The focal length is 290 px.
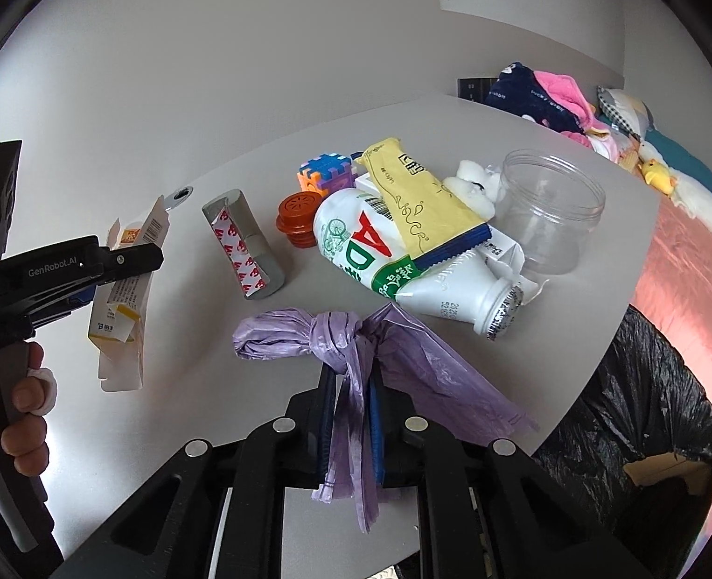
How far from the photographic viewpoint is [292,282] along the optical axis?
7.80 inches

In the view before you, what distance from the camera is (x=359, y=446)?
0.095 m

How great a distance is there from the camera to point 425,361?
12.5cm

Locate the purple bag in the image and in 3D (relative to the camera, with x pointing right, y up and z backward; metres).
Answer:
(351,354), at (-0.002, -0.025, -0.108)

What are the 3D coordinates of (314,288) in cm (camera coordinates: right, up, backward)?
(-2.8, 0.1, -19.2)

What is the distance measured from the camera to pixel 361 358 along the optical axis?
0.107 metres

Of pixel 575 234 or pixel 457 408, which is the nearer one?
pixel 457 408

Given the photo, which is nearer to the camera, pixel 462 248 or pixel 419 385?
pixel 419 385

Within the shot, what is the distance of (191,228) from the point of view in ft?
0.902

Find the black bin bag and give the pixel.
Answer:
(640, 405)

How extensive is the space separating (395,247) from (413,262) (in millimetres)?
14

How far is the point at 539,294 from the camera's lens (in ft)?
0.534

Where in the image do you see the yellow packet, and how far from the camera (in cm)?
(421, 200), 16.2 cm

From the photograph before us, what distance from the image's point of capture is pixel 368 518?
0.089 meters

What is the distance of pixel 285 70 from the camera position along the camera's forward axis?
33.8 cm

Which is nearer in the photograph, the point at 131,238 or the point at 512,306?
the point at 512,306

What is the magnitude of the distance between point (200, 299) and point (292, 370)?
10.5 centimetres

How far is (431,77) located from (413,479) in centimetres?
66.2

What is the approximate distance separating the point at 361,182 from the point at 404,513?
0.230 m

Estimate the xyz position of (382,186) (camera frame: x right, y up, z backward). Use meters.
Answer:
(0.018, 0.069, -0.183)
